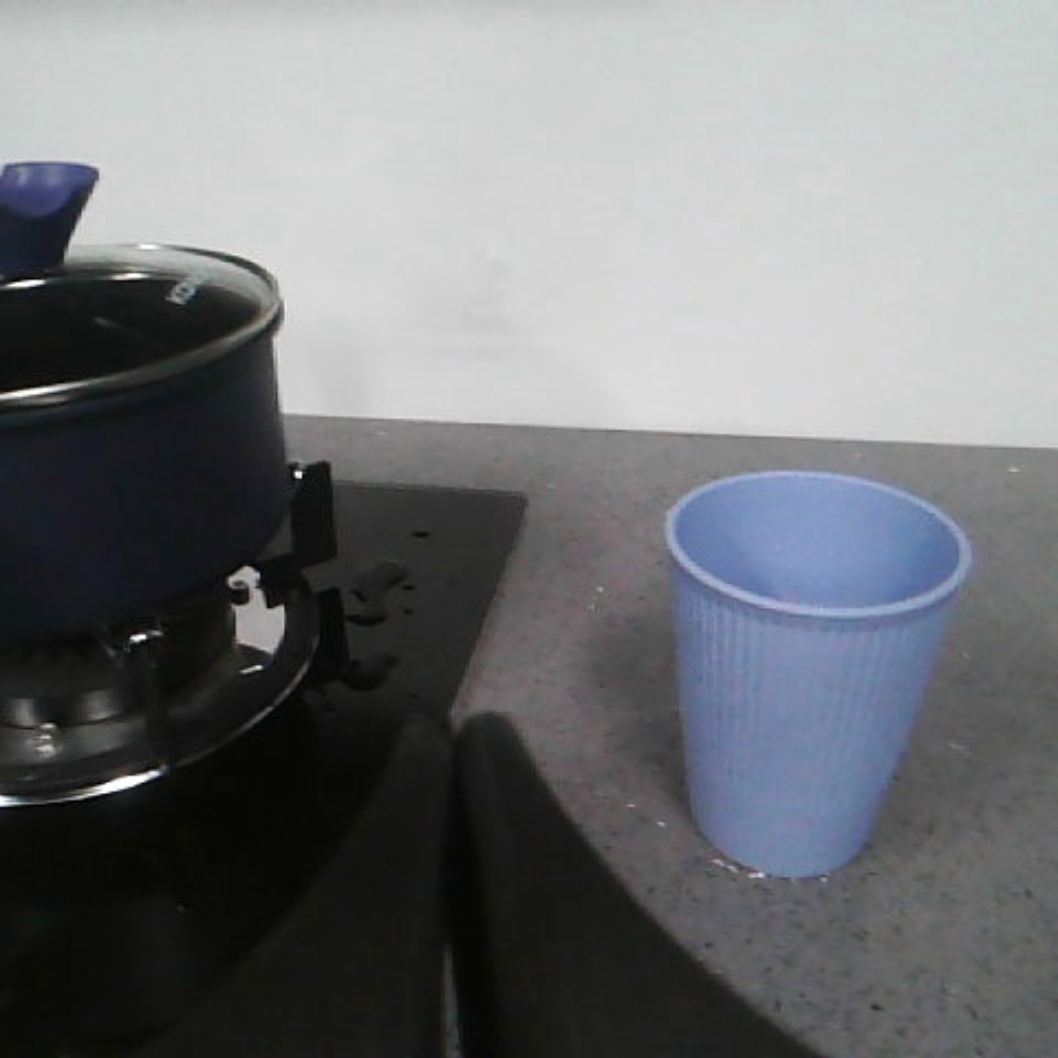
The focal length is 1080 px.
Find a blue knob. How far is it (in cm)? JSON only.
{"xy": [3, 214], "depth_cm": 34.2}
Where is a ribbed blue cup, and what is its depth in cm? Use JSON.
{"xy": [812, 664], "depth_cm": 27.6}
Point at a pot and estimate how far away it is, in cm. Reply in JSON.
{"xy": [65, 508], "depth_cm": 32.5}
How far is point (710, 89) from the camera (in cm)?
53.4
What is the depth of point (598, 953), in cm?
7.2
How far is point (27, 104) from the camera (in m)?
0.60
